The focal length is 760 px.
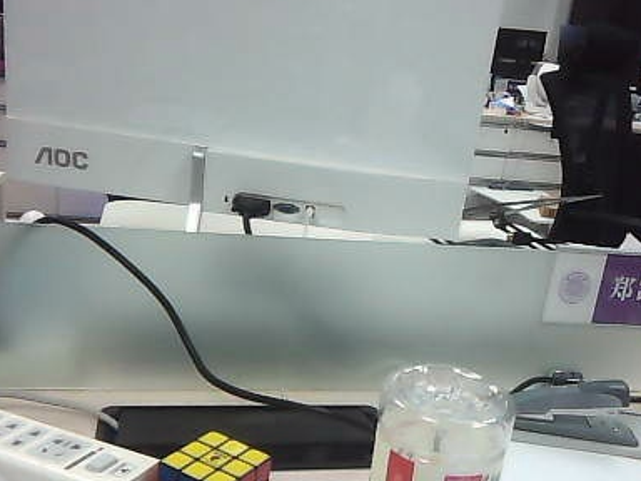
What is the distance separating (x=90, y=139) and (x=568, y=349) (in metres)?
0.588

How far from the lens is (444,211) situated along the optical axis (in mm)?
892

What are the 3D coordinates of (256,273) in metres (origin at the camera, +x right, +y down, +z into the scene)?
(-0.062, 0.032, 0.737)

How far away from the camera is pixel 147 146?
884 mm

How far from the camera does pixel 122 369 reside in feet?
2.434

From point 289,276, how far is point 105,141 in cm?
29.5

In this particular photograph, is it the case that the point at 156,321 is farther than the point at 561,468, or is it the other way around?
the point at 156,321

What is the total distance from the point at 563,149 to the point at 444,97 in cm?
153.3

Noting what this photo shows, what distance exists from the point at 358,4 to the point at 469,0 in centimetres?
12.0

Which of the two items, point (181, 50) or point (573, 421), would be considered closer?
point (573, 421)

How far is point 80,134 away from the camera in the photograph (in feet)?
2.916

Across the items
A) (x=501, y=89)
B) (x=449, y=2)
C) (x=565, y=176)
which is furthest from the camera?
(x=501, y=89)

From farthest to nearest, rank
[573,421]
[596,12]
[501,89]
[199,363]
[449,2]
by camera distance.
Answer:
1. [596,12]
2. [501,89]
3. [449,2]
4. [573,421]
5. [199,363]

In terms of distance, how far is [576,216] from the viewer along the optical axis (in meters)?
2.152

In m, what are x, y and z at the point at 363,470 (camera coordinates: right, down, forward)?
(0.037, 0.199, 0.645)

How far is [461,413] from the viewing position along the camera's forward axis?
34.3cm

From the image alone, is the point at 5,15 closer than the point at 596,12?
Yes

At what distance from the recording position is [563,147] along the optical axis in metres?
2.266

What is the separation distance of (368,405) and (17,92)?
1.721ft

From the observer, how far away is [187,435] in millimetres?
655

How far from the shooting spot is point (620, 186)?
2.219m

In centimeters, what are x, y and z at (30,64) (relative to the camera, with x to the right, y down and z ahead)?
(-31.9, -19.3, 87.4)

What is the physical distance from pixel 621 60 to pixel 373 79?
1745 mm
